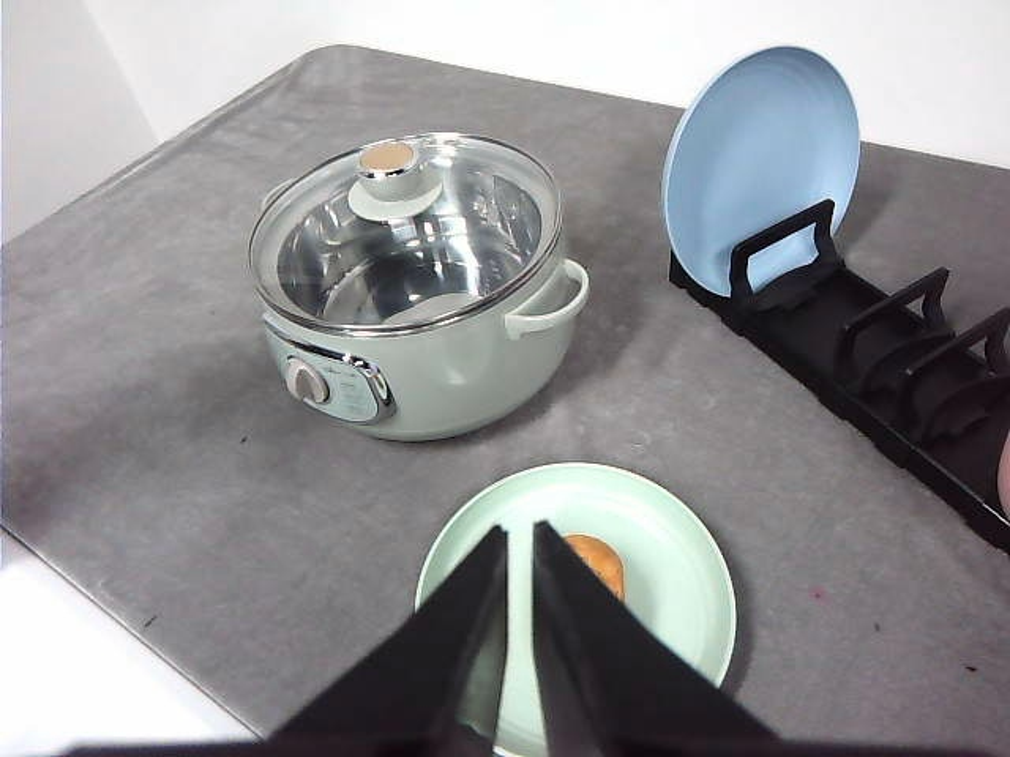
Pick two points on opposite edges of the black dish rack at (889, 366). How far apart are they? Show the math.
True size ≈ 13.2 cm
Opposite edges: (834, 411), (948, 272)
Size in pixels = √((948 - 834)² + (411 - 272)²) = 180 px
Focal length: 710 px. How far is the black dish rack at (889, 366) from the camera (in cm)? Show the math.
Depth = focal length × true size / size in pixels = 710 × 13.2 / 180 = 52.1 cm
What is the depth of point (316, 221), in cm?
57.9
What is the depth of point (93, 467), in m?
0.594
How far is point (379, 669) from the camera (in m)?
0.078
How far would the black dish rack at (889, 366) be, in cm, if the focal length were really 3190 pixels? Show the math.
Depth = focal length × true size / size in pixels = 3190 × 13.2 / 180 = 233.9 cm
